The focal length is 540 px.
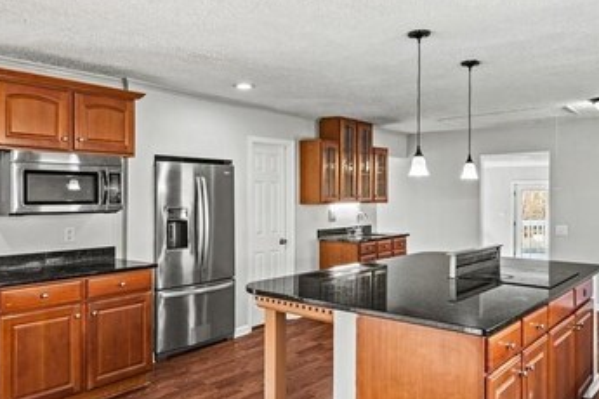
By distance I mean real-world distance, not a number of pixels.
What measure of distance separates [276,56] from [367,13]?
3.36 feet

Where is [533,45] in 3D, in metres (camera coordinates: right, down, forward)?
(1.46, -0.96, 3.34)

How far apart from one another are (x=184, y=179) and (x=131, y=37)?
1.79m

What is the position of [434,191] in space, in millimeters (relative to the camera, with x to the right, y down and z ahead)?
(1998, -116, 7948)

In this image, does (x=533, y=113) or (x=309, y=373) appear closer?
(x=309, y=373)

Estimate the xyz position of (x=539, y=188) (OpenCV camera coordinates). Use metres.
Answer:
(3.61, -0.17, 8.08)

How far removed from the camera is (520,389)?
2448 mm

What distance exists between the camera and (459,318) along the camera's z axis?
7.22 ft

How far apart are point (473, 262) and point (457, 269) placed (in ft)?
0.69

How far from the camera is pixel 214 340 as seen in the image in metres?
5.08

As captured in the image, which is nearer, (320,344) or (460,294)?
(460,294)

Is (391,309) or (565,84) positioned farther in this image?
(565,84)

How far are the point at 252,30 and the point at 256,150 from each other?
8.79 ft

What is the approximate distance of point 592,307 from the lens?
12.6 feet

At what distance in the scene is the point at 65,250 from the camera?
13.5 feet

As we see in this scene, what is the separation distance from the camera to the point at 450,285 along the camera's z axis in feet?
9.82

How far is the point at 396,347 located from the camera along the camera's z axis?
2388 millimetres

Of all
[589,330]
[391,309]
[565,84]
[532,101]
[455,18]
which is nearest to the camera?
[391,309]

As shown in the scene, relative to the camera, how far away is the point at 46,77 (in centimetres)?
363

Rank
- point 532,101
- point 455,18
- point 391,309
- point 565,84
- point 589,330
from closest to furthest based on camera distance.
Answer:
point 391,309, point 455,18, point 589,330, point 565,84, point 532,101

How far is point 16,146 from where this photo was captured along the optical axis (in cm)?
355

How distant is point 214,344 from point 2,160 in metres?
2.47

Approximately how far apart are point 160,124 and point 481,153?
4486 mm
